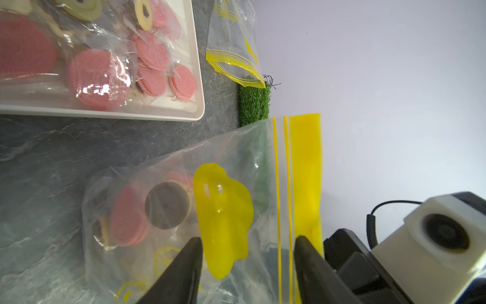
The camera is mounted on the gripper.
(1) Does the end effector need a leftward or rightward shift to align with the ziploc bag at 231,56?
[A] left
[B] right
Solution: A
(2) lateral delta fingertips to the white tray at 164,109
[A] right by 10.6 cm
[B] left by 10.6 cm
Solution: B
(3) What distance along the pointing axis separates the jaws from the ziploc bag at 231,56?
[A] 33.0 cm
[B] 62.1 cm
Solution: A
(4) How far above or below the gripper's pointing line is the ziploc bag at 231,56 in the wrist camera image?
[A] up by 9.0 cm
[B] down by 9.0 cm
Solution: A
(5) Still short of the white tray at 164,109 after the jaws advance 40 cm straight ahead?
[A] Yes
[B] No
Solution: B
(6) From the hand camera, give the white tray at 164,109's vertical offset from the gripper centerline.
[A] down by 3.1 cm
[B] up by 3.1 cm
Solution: B
